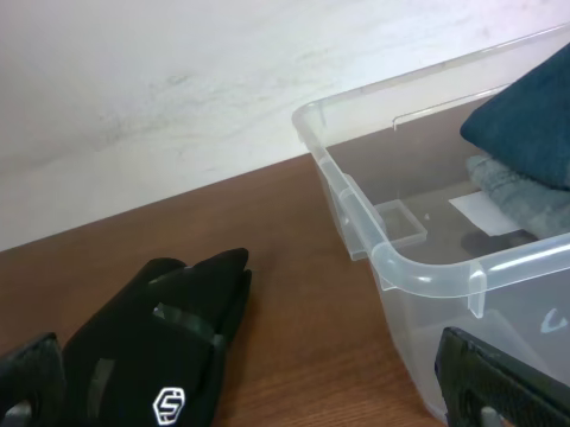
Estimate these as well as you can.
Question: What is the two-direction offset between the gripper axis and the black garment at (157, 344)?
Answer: 6.8 centimeters to the left, 13.2 centimeters down

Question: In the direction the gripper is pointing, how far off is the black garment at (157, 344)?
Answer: roughly 13.5 centimeters

